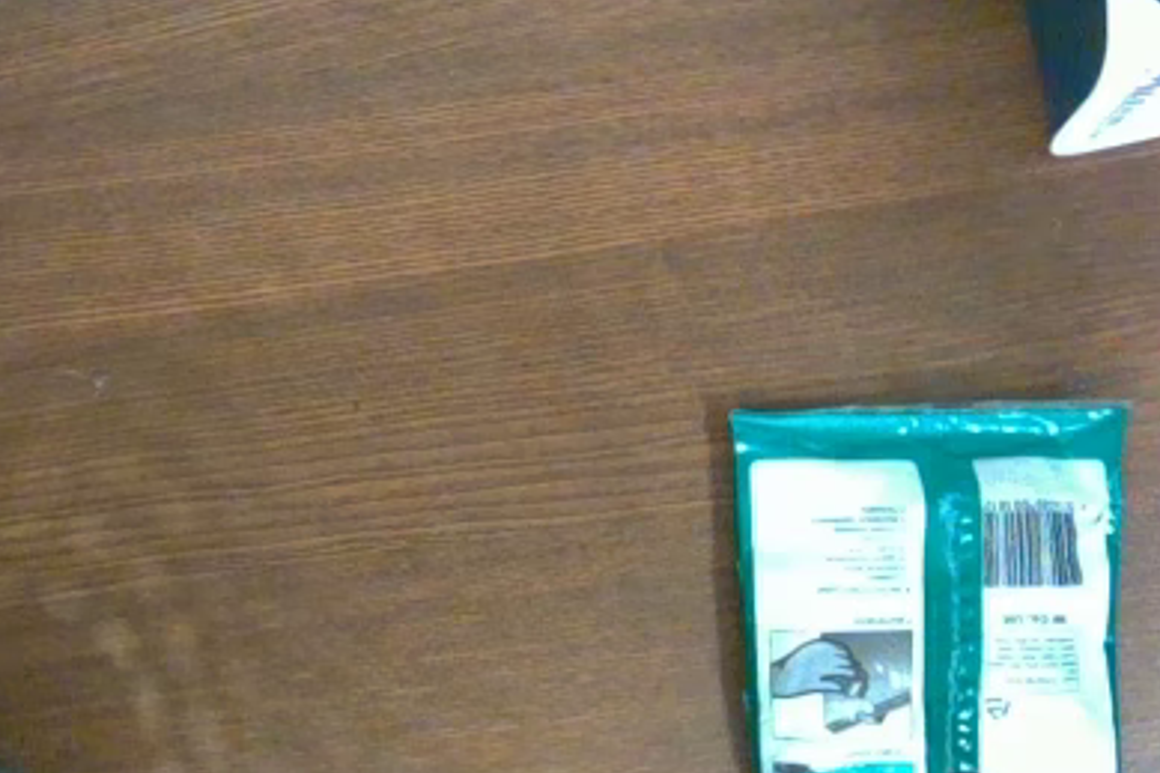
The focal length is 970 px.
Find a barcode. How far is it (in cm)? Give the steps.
Location: (1027, 523)
Edges: (985, 544), (1075, 544)
Apparent span = 1075 - 985 = 90 px
True span ≈ 3.3 cm
Depth = focal length · true span / apparent span = 970 · 3.3 / 90 = 35.6 cm
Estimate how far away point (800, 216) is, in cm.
37.3
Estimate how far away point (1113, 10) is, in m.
0.303
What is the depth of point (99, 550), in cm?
38.8
